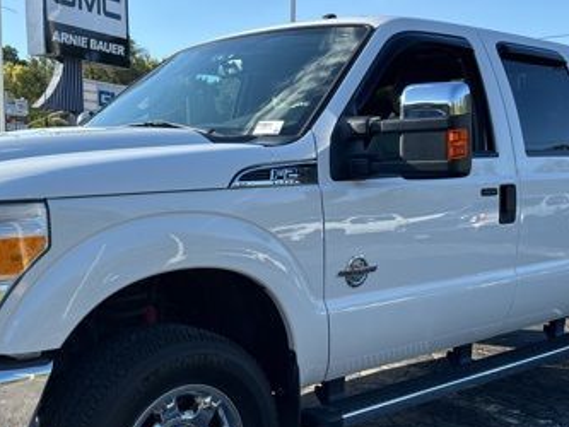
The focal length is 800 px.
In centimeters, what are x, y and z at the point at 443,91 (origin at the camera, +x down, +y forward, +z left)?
(-44, 301, -58)

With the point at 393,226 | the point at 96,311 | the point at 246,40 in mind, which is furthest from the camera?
the point at 246,40

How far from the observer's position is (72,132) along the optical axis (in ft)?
10.7

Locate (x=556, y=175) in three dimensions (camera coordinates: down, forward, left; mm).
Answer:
(-200, 4433, -1463)

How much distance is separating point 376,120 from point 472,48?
1234mm

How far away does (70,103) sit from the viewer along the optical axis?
12.6 m

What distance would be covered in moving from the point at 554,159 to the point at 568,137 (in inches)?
13.7

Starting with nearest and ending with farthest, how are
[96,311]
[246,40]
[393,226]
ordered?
[96,311] < [393,226] < [246,40]

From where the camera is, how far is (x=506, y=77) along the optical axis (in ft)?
14.3

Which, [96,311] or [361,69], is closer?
[96,311]

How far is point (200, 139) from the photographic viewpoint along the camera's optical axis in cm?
313

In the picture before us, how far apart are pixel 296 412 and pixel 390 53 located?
1648 millimetres

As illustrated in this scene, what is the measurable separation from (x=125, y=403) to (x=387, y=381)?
10.5 feet

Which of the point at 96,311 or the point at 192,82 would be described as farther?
the point at 192,82

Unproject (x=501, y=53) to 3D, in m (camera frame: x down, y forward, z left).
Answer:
(-0.84, 4.40, -1.15)

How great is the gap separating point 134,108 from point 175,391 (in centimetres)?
182

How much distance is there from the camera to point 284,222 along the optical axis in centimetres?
303

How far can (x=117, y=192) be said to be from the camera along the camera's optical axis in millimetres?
2567

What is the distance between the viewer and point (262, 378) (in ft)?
9.72

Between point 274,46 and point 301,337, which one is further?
point 274,46

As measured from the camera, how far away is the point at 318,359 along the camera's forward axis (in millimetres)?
3211

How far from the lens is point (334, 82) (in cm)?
342

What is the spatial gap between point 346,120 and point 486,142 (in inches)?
44.4
